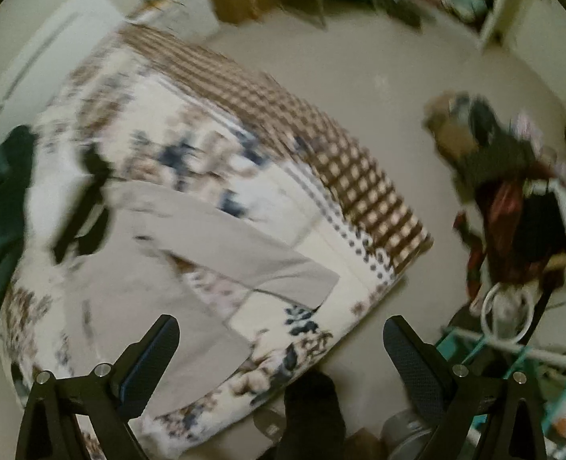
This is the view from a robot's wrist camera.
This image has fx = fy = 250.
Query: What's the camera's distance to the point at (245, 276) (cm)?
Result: 36.7 cm.
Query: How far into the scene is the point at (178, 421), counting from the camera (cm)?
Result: 33.7 cm.
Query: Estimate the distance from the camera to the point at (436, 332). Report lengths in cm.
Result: 74.7 cm.
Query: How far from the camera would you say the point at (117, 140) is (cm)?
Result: 46.9 cm.
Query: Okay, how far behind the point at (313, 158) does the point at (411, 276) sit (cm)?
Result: 39.6 cm.
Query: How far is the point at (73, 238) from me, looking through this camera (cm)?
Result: 42.2 cm.
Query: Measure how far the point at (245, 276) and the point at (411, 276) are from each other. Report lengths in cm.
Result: 69.4 cm.
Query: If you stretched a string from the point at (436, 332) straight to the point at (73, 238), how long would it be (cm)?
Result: 119.8 cm.
